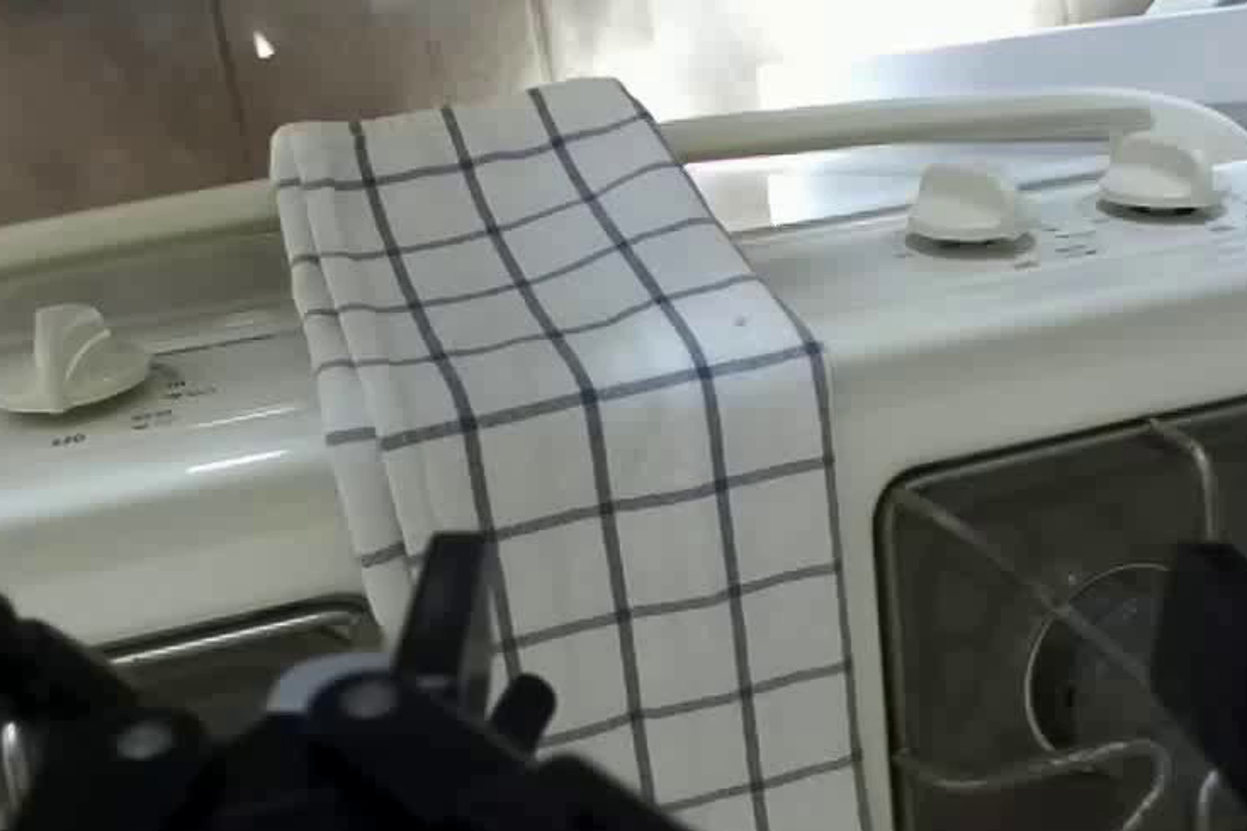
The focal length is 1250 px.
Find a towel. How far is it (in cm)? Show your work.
Position in the image: (568, 366)
Edge pixels: (350, 529), (830, 438)
Size in the image = √((830 - 350)² + (529 - 438)²) = 489 px
Actual size ≈ 15.8 cm
Distance from the camera = focal length × actual size / size in the image = 1250 × 15.8 / 489 = 40.4 cm
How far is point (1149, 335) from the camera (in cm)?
44.9
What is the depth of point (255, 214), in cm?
47.2
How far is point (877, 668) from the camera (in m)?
0.45
